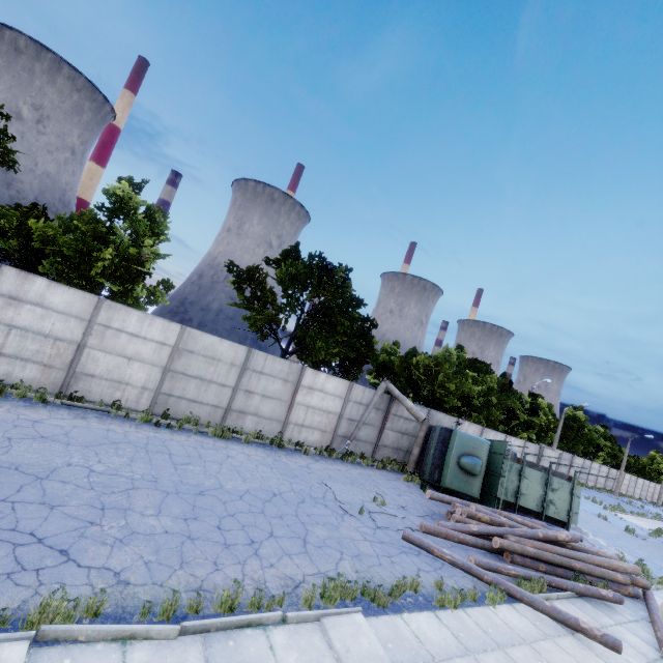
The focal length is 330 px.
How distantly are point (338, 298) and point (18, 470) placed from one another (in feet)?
43.5

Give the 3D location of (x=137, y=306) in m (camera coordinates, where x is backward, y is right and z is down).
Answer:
(-14.87, -8.71, -1.14)

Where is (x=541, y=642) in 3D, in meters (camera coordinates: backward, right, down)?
(-7.45, 4.72, 7.00)

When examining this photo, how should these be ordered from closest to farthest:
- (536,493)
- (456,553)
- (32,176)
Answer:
(456,553)
(536,493)
(32,176)

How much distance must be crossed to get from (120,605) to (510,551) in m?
11.6

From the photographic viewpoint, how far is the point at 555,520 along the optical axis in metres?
17.7

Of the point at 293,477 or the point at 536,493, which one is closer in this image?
the point at 293,477

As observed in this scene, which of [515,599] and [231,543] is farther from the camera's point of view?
[515,599]

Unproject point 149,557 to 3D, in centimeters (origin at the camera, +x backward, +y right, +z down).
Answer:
(-586, -321, 400)

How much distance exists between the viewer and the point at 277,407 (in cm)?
1571

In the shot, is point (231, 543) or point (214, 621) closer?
point (214, 621)

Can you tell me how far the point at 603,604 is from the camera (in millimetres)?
10617

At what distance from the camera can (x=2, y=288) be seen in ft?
35.2

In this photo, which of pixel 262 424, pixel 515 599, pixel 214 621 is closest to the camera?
pixel 214 621

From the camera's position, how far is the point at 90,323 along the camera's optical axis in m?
11.9

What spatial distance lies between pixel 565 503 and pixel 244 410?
57.5ft

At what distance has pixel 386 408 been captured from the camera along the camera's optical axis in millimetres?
18812

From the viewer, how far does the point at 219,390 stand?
46.9ft

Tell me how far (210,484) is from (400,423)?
487 inches

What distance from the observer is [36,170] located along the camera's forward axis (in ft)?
223

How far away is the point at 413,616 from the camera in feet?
22.3

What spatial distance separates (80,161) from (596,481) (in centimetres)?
11952

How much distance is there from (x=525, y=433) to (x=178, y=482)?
2922cm
